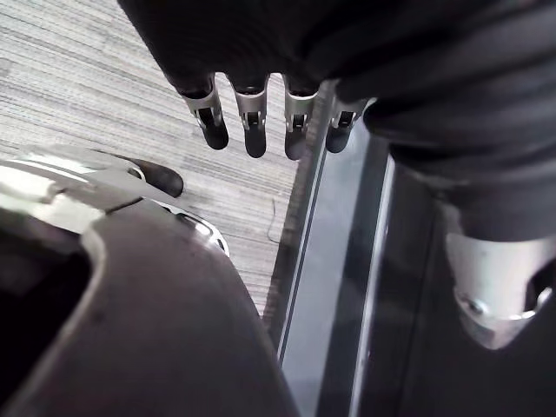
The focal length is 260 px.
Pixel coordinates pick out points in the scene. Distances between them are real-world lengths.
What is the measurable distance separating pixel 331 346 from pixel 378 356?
0.11 metres

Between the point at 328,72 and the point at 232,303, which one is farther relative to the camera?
the point at 232,303

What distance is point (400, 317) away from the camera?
1.897 ft

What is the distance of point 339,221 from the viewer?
0.54 m

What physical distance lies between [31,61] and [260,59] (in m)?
0.64

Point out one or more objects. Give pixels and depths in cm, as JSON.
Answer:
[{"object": "grey striped floor", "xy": [104, 77], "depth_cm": 50.9}]

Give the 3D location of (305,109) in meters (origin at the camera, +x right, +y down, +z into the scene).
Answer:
(0.010, -0.055, 0.135)

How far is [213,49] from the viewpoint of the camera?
7.2cm

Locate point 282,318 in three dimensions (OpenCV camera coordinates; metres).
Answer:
(-0.007, 0.192, 0.501)

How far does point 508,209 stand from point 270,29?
0.07 meters

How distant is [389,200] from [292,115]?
487 mm

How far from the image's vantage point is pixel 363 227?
557mm

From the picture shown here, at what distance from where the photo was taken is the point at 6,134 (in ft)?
1.50

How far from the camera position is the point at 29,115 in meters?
0.47

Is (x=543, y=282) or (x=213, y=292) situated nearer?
(x=543, y=282)

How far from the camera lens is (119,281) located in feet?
0.28

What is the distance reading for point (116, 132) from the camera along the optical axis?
20.34 inches

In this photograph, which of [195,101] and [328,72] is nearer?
[328,72]
